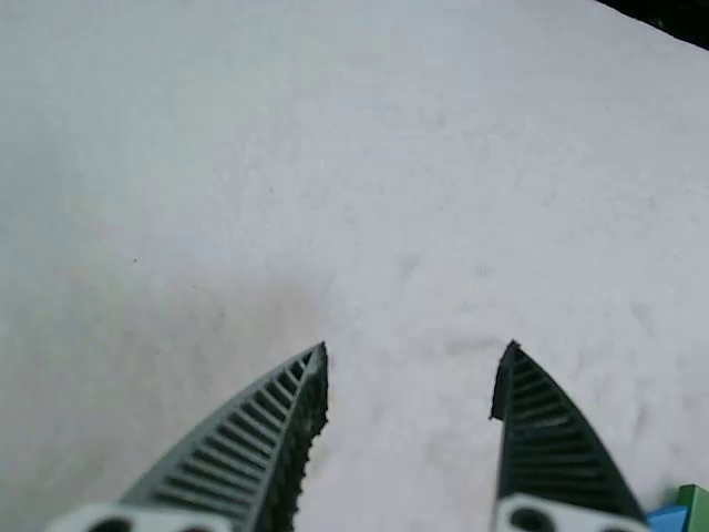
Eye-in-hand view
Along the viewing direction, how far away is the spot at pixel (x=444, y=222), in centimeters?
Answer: 21.8 centimeters
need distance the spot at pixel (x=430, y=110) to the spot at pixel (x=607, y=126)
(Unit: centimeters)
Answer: 9.5 centimeters
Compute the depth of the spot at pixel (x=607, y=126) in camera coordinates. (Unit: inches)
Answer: 10.2 inches
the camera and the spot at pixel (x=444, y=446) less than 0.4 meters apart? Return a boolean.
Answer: True
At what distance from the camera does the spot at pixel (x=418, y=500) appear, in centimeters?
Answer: 16.9 centimeters
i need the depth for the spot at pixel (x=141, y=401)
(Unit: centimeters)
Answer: 16.9 centimeters
